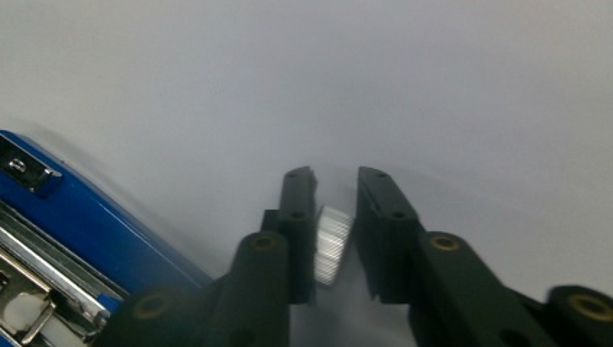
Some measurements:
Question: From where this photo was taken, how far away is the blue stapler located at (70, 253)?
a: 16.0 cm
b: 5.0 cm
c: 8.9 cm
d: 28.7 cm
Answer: c

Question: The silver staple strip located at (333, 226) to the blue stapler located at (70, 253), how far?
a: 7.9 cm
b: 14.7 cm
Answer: a

